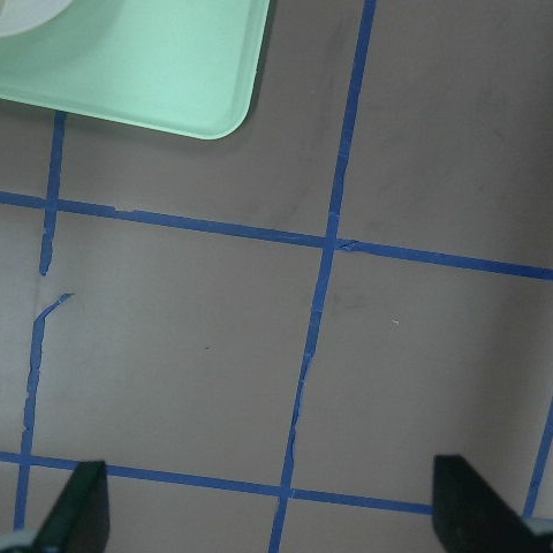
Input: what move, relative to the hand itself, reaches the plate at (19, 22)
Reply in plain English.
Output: 0.184m left, 0.236m up and 0.297m forward, relative to the hand.
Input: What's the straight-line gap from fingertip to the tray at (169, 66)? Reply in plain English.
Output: It's 0.369m.
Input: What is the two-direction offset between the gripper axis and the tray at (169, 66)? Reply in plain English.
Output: To line the gripper up with the tray at (169, 66) in its own frame, it should move 0.062m left and 0.202m up.
